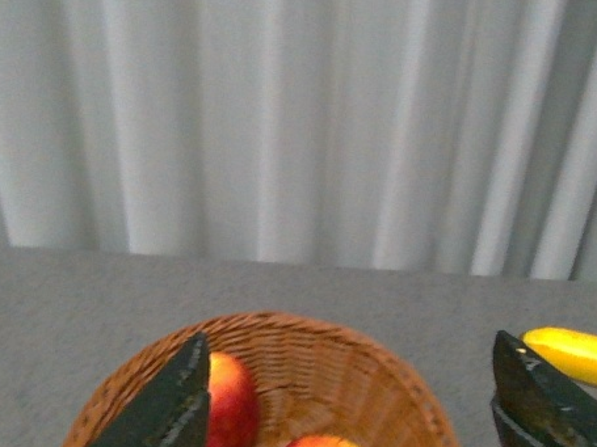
Query: How far is the point at (289, 286) from the apple basket seen at (307, 328)?
Result: 18.2 cm.
Query: How far is the point at (16, 332) from the point at (121, 341)?
Result: 10.4 cm.
Query: How far is the point at (36, 265) from the point at (516, 123)?
Result: 56.0 cm.
Query: How far is the point at (68, 130) from the point at (550, 72)?
Result: 53.6 cm.
Query: the depth at the apple basket seen at (307, 328)?
Result: 41.2 cm.
Query: Who's farther from the camera here, the point at (68, 130) or the point at (121, 341)?
Result: The point at (68, 130).
Query: The point at (516, 123) is how far from the camera?
Result: 55.8 cm.
